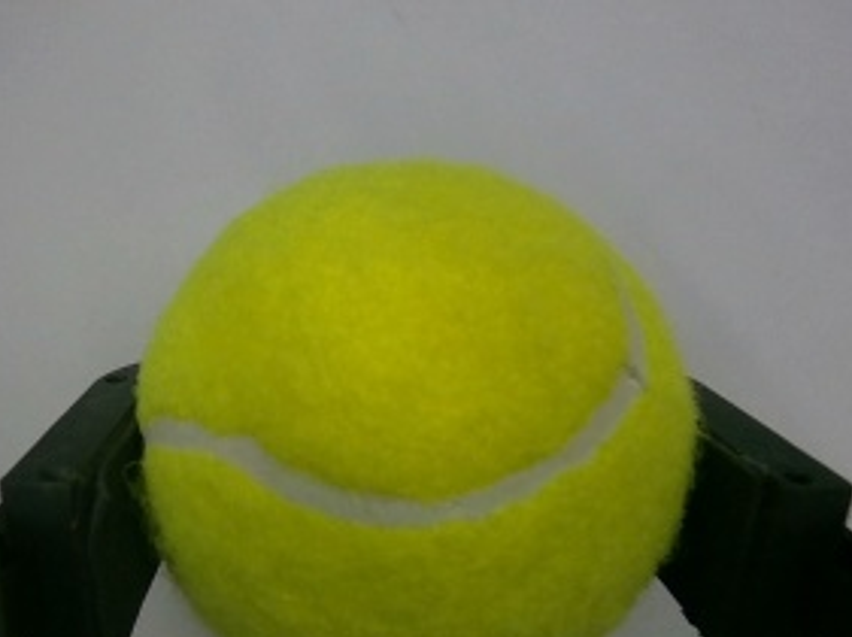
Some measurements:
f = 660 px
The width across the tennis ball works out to 5.8 centimeters.
